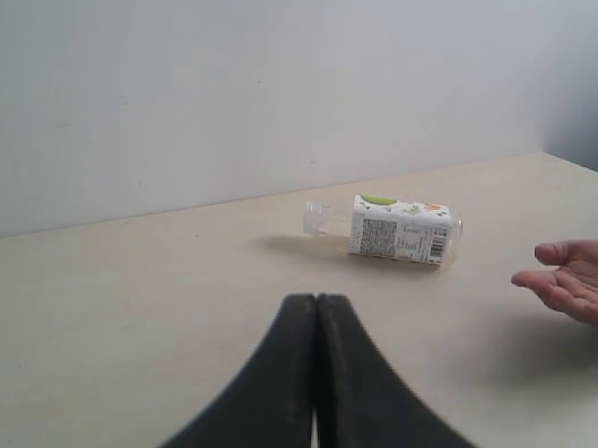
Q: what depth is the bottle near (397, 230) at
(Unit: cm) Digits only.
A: 62.3
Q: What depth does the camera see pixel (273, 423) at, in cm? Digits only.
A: 7.2
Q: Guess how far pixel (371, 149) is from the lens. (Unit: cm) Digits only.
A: 85.2
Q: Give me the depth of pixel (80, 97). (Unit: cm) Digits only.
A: 60.9
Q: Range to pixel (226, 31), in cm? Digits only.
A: 65.3
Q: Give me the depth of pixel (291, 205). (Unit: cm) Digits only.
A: 76.5
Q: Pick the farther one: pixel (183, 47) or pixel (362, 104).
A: pixel (362, 104)
